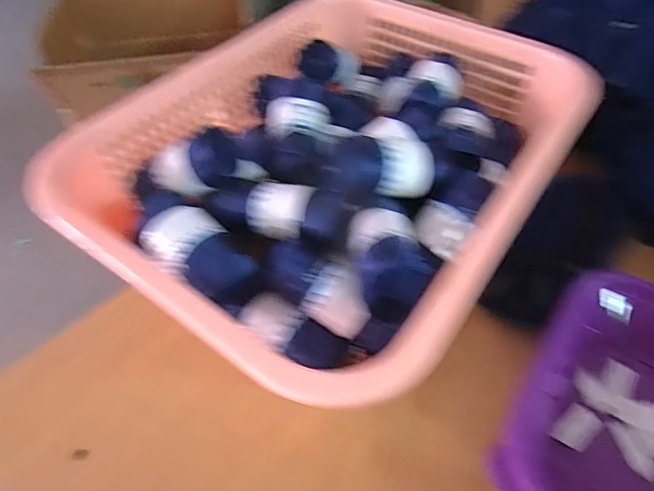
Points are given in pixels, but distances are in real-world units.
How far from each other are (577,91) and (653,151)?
81 mm

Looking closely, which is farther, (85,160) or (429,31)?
(429,31)

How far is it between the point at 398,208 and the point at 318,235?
63 mm

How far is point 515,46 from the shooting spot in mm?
420

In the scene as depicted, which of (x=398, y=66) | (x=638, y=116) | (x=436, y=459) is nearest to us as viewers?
(x=436, y=459)

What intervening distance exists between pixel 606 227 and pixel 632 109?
0.100m

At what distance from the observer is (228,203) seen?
0.346 m

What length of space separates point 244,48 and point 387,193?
0.222 metres

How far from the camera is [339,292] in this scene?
0.910 ft

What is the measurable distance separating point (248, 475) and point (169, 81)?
0.310 m

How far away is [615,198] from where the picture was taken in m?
0.378

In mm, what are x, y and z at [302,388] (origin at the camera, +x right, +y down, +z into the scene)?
(-12, 68, 213)

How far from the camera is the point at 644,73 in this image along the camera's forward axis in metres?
0.353

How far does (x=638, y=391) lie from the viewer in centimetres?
30.7

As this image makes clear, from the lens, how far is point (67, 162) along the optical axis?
320 millimetres

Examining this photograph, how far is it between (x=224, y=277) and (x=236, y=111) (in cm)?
19.9

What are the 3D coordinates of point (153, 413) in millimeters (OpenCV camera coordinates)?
(-116, 112, 302)

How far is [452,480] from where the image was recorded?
10.75 inches

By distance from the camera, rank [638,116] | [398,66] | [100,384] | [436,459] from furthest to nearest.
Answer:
[398,66] > [638,116] > [100,384] > [436,459]

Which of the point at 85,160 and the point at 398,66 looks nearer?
the point at 85,160

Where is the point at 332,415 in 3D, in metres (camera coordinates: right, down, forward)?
(0.004, 0.112, 0.294)

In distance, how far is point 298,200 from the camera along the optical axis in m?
0.308

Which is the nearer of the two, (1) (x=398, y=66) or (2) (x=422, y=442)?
(2) (x=422, y=442)
